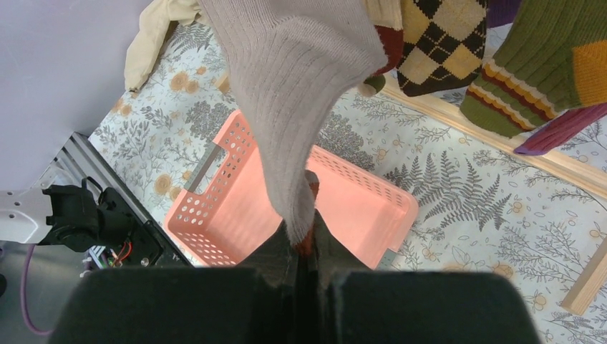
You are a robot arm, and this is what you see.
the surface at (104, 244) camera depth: 52.0 cm
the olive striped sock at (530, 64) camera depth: 20.9 cm
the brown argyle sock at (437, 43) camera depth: 23.0 cm
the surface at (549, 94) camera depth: 21.5 cm
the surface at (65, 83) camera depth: 64.1 cm
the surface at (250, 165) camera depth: 51.9 cm
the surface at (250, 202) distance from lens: 50.0 cm
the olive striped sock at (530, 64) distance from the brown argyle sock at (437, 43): 6.3 cm
